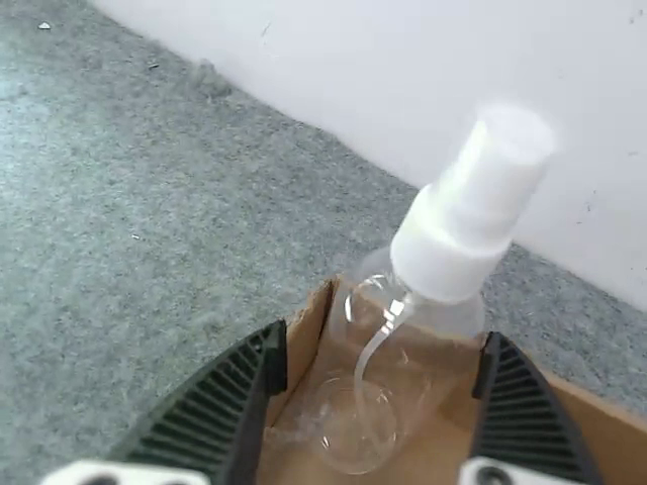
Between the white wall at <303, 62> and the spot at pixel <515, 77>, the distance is 0.195 m.
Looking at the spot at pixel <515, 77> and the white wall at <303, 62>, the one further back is the white wall at <303, 62>.
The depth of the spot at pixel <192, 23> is 0.475 m.
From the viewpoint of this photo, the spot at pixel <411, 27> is 0.358 m away.
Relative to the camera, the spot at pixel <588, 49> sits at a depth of 0.299 m.
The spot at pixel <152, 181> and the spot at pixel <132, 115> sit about 0.093 m from each other.
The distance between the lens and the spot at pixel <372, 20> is 0.372 m.
